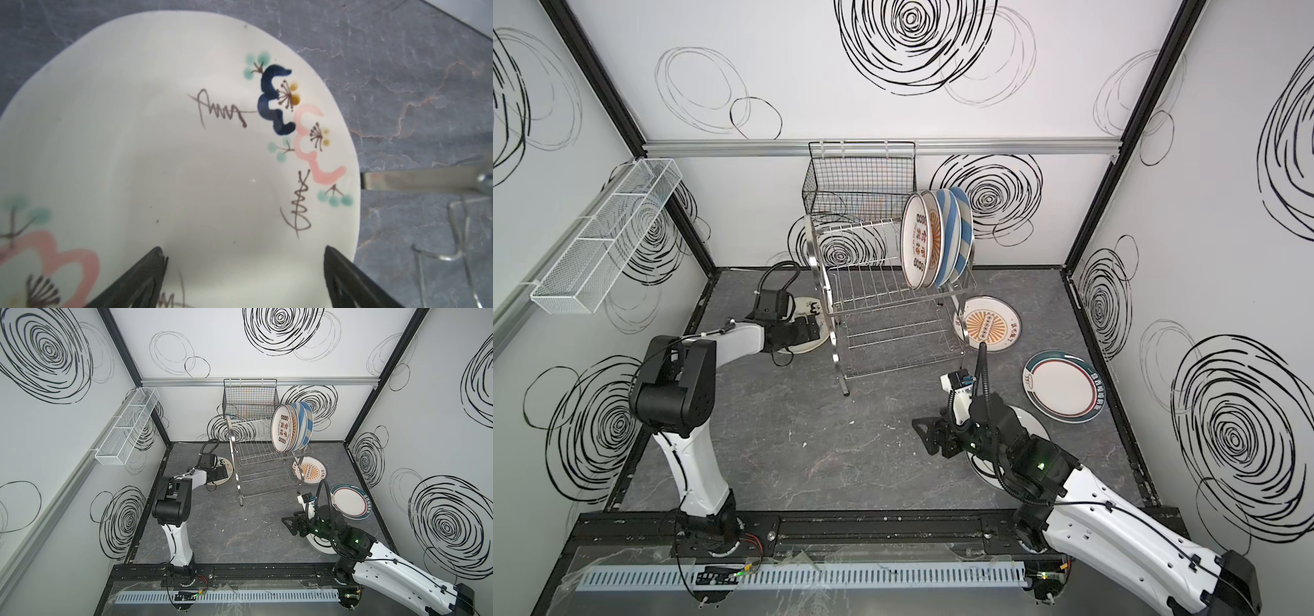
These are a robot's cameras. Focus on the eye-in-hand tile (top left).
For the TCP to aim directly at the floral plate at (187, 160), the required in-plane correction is 0.04 metres left and 0.04 metres up.
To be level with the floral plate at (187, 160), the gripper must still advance 0.03 metres.
